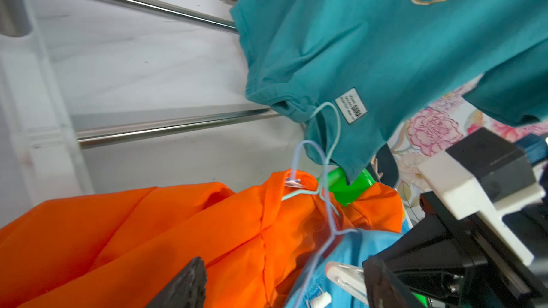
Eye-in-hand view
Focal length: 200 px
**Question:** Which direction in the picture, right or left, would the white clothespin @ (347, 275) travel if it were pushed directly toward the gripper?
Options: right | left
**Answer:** left

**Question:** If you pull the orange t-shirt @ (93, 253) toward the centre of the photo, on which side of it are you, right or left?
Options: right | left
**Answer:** right

